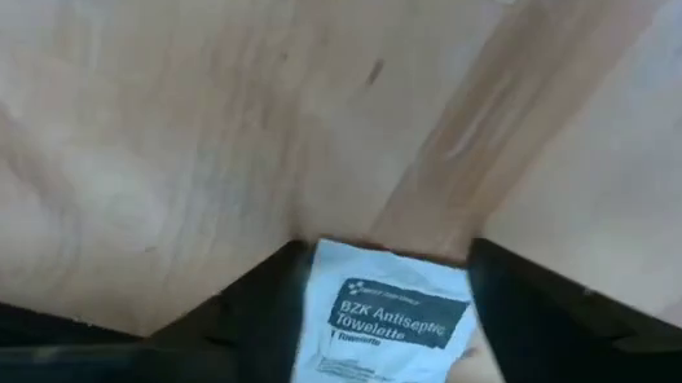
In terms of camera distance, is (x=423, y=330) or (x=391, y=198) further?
(x=423, y=330)

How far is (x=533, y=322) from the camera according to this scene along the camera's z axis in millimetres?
75

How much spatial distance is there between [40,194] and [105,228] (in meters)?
0.014

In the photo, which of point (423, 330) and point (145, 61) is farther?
point (423, 330)

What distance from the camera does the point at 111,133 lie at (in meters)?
0.081

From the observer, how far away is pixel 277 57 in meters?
0.074

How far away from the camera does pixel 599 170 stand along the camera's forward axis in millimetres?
89

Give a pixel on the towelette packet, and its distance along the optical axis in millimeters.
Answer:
(315,318), 114 millimeters

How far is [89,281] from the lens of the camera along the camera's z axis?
0.327 feet

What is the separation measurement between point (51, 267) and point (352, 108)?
0.257 feet

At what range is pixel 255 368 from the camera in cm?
6.8

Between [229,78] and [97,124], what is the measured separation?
0.028 meters

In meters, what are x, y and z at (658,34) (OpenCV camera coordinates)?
(0.056, -0.028, 0.072)

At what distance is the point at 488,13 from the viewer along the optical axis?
7.0 centimetres

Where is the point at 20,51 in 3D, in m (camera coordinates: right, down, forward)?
(-0.056, -0.024, 0.072)

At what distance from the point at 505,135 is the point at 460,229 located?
0.025m

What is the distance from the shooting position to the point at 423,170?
88mm
